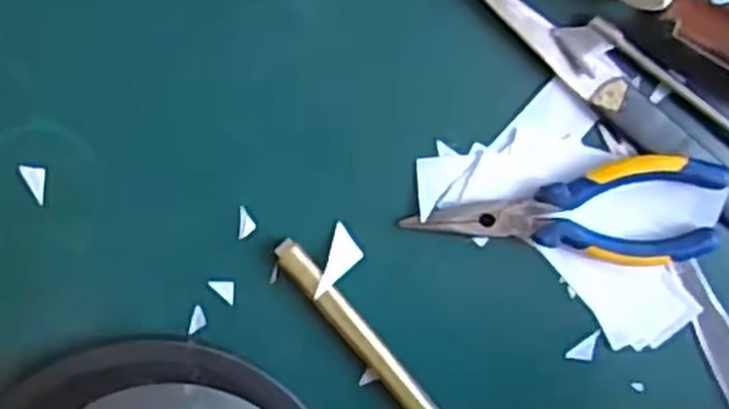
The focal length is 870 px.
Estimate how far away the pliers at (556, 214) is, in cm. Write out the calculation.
Edges: (400, 222), (717, 222)
True size parallel to the image plane ≈ 15.6 cm
Size in the image = 717 - 400 = 317 px
Depth = focal length * true size / size in the image = 870 * 15.6 / 317 = 42.8 cm
